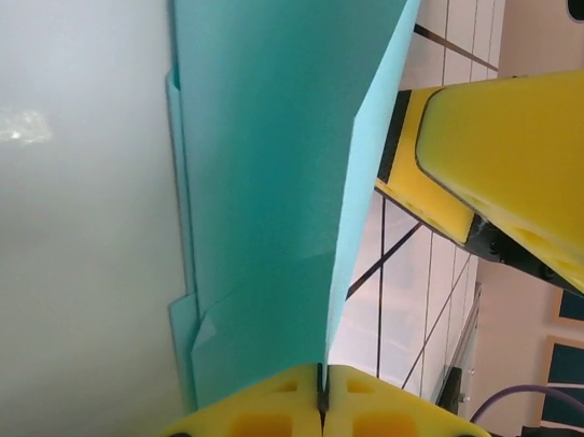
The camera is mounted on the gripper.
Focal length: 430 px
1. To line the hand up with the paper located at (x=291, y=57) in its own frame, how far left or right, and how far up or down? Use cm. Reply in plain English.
Move the gripper 0.6 cm left and 6.7 cm up.
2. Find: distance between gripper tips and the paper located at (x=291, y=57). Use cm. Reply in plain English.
It's 6.8 cm.
